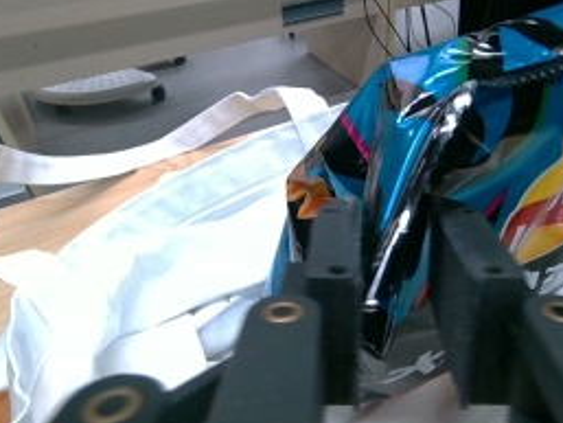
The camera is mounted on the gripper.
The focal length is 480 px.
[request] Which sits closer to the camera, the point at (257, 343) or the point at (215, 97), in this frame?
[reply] the point at (257, 343)
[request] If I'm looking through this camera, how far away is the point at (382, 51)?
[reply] about 156.6 cm
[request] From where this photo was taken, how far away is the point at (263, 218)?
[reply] about 29.8 cm
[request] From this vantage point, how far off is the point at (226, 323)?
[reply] about 26.6 cm
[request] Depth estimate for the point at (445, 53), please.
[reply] about 11.3 cm
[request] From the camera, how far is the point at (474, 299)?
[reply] about 7.3 cm
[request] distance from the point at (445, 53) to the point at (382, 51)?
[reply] about 156.5 cm
